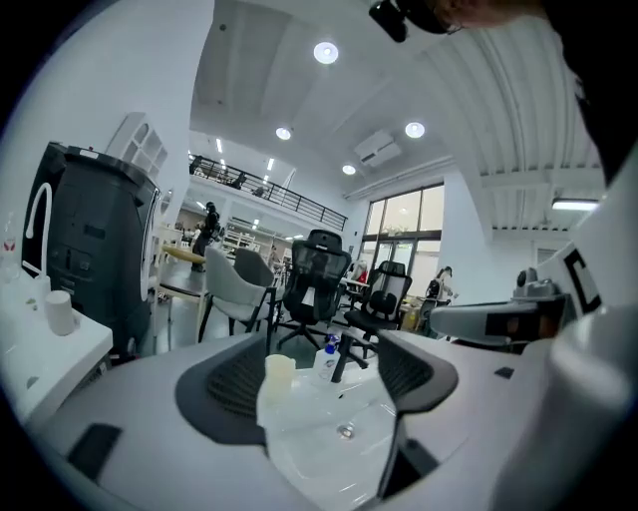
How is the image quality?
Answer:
The room is brightly lit, but the view is slightly blurry with strong fisheye distortion and dark corners.
What distance is point [385, 167] from the camera at, in metres?
Answer:
5.23
Distance from camera: which is greater, point [421, 236] or point [222, 181]?
Answer:
point [222, 181]
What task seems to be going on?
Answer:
Possibly tidying or cleaning around a sink
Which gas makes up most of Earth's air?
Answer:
Nitrogen
More than 0.19 meters between the camera and the cup at [280, 374]?
Answer:
yep
What's the distance between point [222, 181] and the cup at [280, 374], in metres?
Answer:
6.74
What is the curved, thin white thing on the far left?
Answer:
It looks like a gooseneck faucet or spout.
